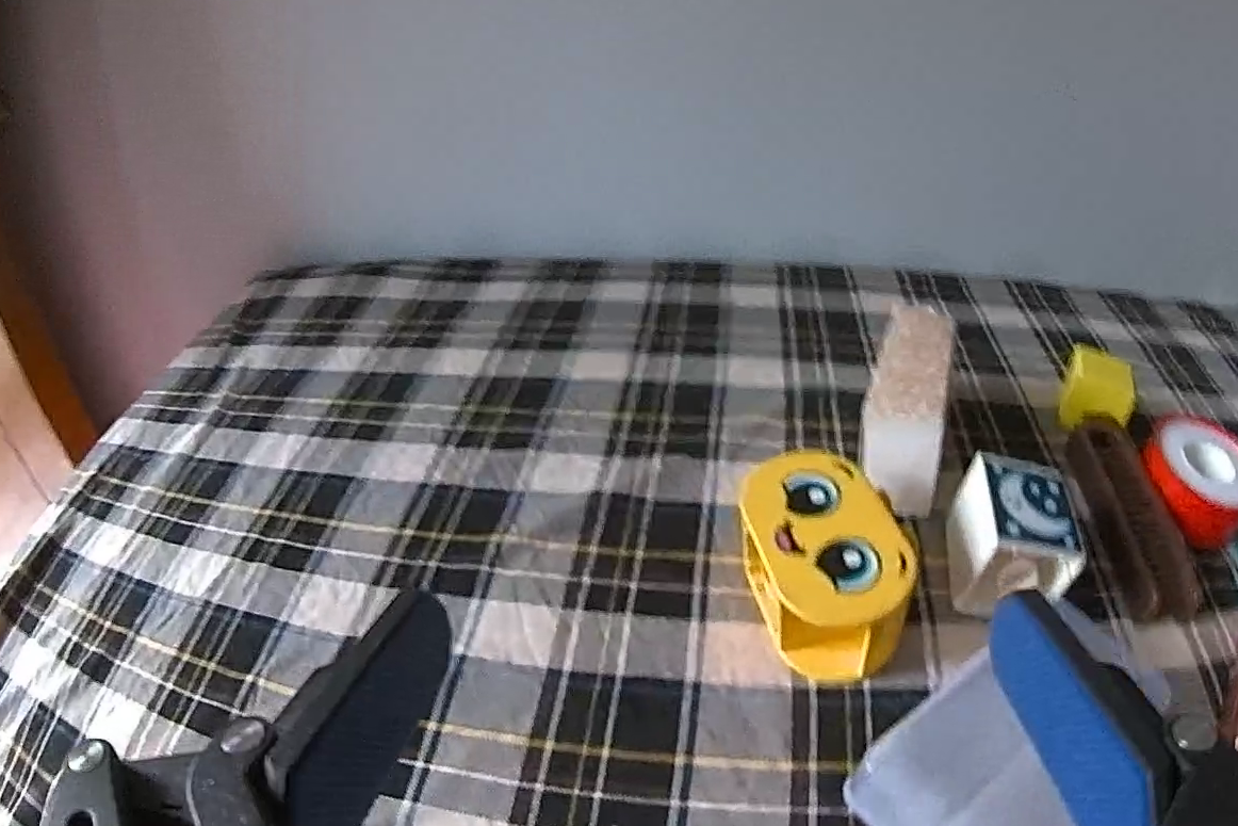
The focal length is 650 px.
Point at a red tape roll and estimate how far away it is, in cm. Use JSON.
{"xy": [1203, 476], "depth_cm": 19.5}
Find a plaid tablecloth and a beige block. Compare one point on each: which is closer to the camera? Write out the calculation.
Plaid tablecloth: at (482, 428), depth ≈ 24.7 cm
Beige block: at (910, 391), depth ≈ 20.1 cm
Compare the depths: 20.1 < 24.7
Answer: beige block
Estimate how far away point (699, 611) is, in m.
0.184
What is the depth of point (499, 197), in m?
0.354
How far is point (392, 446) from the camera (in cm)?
23.7
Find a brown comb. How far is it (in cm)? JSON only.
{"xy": [1134, 524], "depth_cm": 19.0}
